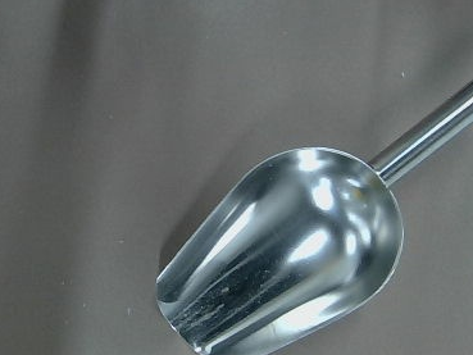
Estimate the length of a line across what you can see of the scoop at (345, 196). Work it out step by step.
Physical span ≈ 8.1 cm
Opposite edges: (320, 148), (389, 278)
Span in the image = √((389 - 320)² + (278 - 148)²) = 147 px
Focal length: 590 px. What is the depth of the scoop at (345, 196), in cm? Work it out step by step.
Depth = focal length · physical span / span in the image = 590 · 8.1 / 147 = 32.5 cm
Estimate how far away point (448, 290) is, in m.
0.366
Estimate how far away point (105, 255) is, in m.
0.363
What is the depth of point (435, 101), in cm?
36.8
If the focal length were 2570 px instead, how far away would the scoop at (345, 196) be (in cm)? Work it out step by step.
Depth = focal length · physical span / span in the image = 2570 · 8.1 / 147 = 141.6 cm
